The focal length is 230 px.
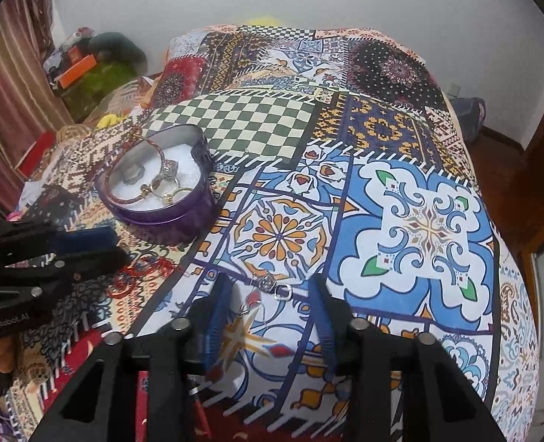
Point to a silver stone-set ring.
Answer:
[266,283]

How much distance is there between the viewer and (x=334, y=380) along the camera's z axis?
0.264ft

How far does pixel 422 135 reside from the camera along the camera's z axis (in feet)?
0.667

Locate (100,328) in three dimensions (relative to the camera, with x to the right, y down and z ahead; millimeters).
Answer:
(-101, 63, 97)

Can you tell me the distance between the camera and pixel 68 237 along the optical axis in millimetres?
116

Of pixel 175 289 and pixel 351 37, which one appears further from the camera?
pixel 351 37

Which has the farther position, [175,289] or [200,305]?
[175,289]

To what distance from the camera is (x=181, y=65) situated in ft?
1.557

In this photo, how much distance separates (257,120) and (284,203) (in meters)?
0.110

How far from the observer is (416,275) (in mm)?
120

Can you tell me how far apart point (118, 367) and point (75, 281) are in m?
0.086

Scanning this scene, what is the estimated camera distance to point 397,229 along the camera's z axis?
0.140m

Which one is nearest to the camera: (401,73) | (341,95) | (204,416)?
(204,416)

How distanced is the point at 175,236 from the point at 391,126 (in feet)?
0.776

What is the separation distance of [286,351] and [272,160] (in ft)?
0.468

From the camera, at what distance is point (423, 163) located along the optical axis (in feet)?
0.561

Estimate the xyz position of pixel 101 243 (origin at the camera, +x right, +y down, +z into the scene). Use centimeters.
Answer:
(-12.7, 1.7, 13.8)

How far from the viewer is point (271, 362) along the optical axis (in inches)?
3.67
